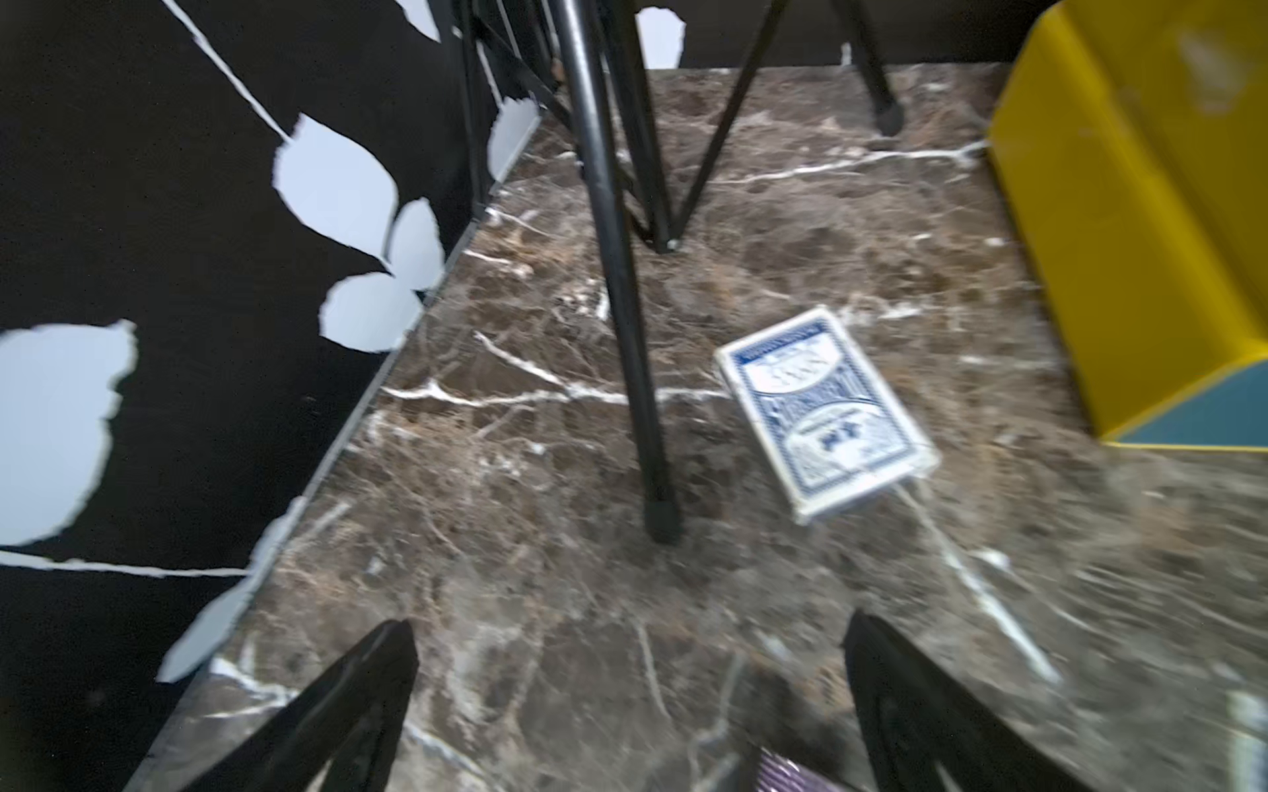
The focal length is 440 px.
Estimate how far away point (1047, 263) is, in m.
0.234
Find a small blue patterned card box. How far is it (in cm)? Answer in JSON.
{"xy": [823, 418], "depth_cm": 21.3}
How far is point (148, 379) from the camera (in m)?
0.241
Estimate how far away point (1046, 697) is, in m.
0.166
